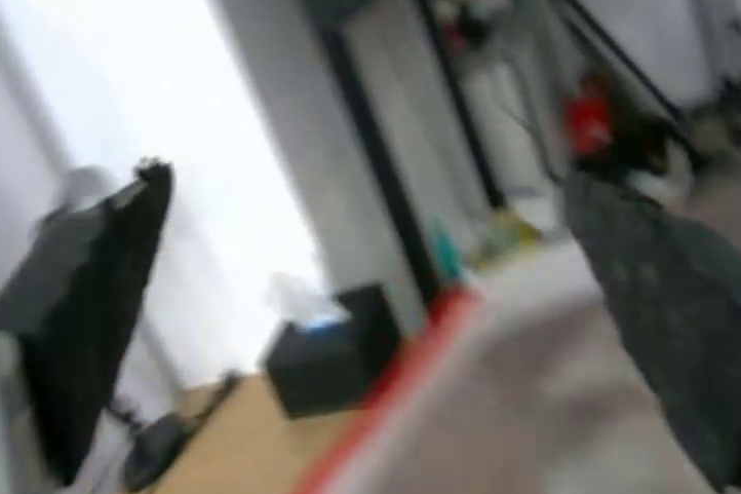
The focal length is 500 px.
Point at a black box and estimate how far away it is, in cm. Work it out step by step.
Position in the image: (323, 371)
Edge pixels: (273, 387), (397, 325)
Span in the image = sqrt((397 - 273)^2 + (387 - 325)^2) = 139 px
Actual span ≈ 22.2 cm
Distance = focal length * actual span / span in the image = 500 * 22.2 / 139 = 79.9 cm
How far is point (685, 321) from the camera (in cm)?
9.1
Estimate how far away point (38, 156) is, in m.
1.094
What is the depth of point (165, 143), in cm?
95.8
